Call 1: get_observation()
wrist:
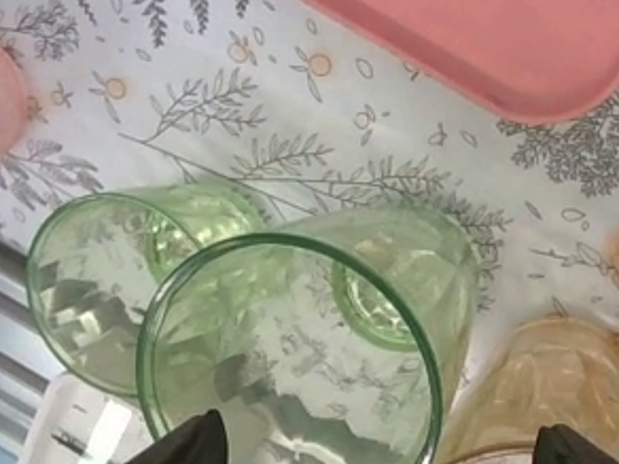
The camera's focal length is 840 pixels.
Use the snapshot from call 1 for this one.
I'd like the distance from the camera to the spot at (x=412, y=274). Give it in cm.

Around 22.0 centimeters.

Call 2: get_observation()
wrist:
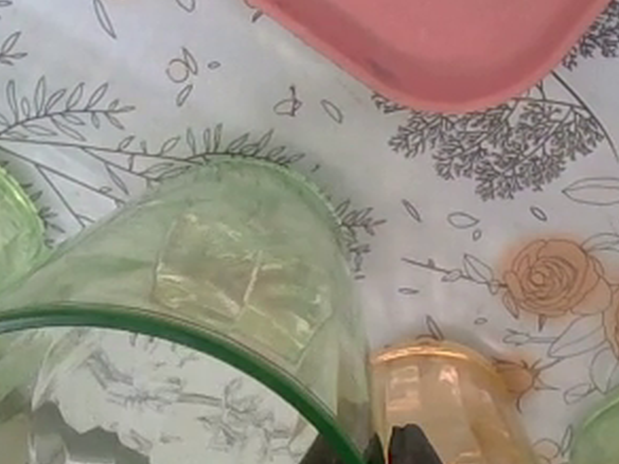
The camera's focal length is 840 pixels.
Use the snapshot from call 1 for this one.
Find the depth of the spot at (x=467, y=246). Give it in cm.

Around 32.4 centimeters.

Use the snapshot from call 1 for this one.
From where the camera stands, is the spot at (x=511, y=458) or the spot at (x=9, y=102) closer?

The spot at (x=511, y=458).

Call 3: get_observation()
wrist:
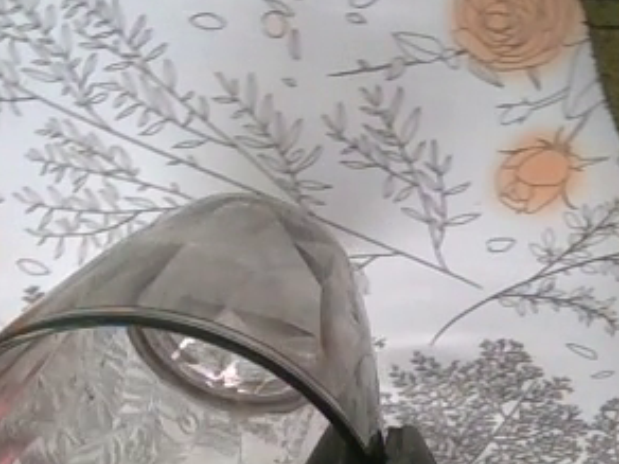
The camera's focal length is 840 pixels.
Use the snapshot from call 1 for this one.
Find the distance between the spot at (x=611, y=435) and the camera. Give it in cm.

Around 20.5 centimeters.

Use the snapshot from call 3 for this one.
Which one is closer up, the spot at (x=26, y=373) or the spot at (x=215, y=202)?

The spot at (x=26, y=373).

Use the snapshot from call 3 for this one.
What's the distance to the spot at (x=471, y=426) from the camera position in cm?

Around 23.8 centimeters.

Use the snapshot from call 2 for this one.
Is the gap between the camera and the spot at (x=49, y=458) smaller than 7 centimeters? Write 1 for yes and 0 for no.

0

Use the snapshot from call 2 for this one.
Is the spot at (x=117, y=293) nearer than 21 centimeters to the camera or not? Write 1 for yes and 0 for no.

1

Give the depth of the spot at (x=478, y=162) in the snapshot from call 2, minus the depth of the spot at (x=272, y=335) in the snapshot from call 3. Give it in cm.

10.7 centimeters.

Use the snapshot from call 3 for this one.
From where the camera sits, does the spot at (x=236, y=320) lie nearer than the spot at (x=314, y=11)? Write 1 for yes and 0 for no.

1

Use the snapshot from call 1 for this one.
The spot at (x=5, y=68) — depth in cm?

Around 36.3 centimeters.

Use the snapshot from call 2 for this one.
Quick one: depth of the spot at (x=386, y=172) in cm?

Around 24.0 centimeters.

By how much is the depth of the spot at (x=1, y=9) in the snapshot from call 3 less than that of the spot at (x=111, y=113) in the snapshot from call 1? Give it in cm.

14.4 centimeters.

